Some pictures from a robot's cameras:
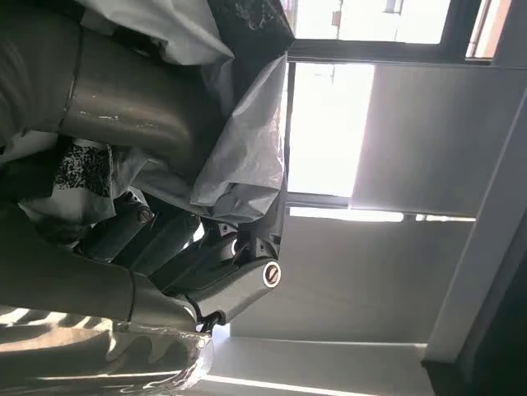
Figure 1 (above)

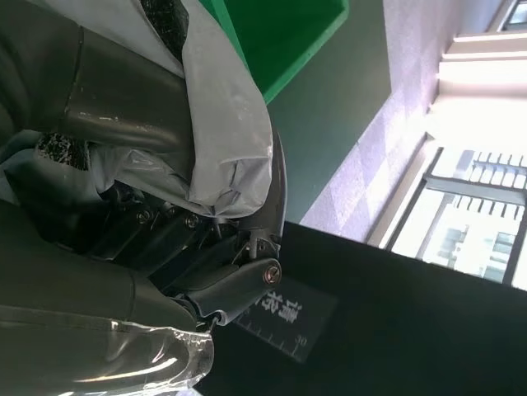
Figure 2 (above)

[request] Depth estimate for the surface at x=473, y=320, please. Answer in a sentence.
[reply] The image puts the surface at x=473, y=320 at a depth of 21 centimeters.
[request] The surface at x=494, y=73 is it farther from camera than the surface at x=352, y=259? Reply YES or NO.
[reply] YES.
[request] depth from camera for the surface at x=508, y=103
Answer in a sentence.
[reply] From the viewpoint of this photo, the surface at x=508, y=103 is 319 centimeters away.
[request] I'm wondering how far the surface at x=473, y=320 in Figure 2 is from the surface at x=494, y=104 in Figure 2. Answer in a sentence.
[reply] The straight-line distance between the surface at x=494, y=104 in Figure 2 and the surface at x=473, y=320 in Figure 2 is 373 centimeters.
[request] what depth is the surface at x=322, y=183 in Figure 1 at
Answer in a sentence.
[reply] The surface at x=322, y=183 in Figure 1 has a depth from the camera of 278 centimeters.
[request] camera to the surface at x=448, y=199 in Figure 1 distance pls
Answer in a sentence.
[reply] Looking through the camera, the surface at x=448, y=199 in Figure 1 is about 263 centimeters away.
